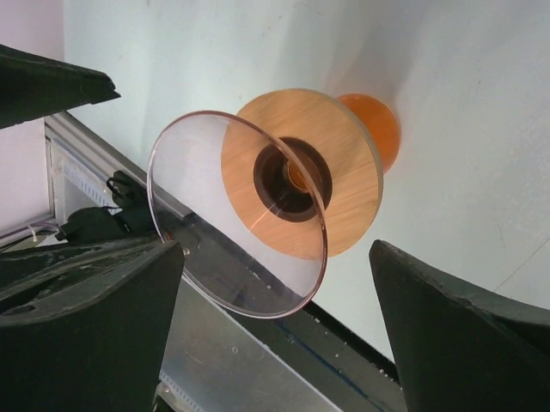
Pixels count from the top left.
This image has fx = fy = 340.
what is distance of the point at <418, 256> to the camera
A) 51 mm
B) 183 mm
C) 348 mm
D) 97 mm
-> C) 348 mm
If you measured from the camera, would the point at <388, 184> or the point at <306, 154> be closer?
A) the point at <388, 184>
B) the point at <306, 154>
-> B) the point at <306, 154>
Roughly how far is the point at <388, 184> from the point at <445, 345> in the actual scene?
A) 402 mm
B) 178 mm
C) 267 mm
D) 605 mm
-> C) 267 mm
depth from camera for the point at <445, 345>
A) 159 mm
B) 84 mm
-> B) 84 mm
Who is nearer to the camera, the point at <357, 232> or the point at <401, 331>?
A) the point at <357, 232>
B) the point at <401, 331>
-> B) the point at <401, 331>
How far into the scene is the point at <65, 158>, counting from the camera?
A) 1188 mm
B) 648 mm
-> B) 648 mm
What's the length of the vector from the point at <65, 158> to the point at <418, 256>?
A) 653 mm
B) 1249 mm
-> A) 653 mm
